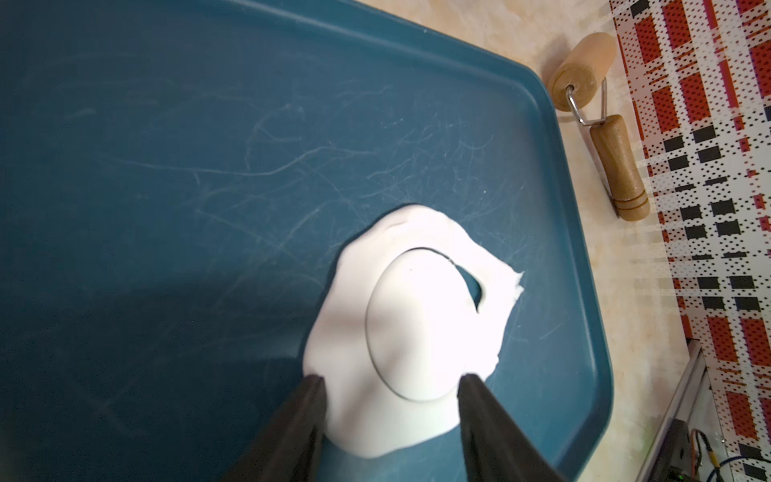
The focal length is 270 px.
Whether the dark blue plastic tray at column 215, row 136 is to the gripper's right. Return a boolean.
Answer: false
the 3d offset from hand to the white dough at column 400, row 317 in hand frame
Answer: right: 0.2 in, up: 0.3 in and forward: 1.1 in
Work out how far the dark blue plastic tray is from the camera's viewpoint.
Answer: around 3.6 in
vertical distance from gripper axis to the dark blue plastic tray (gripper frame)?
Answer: up: 3.0 in
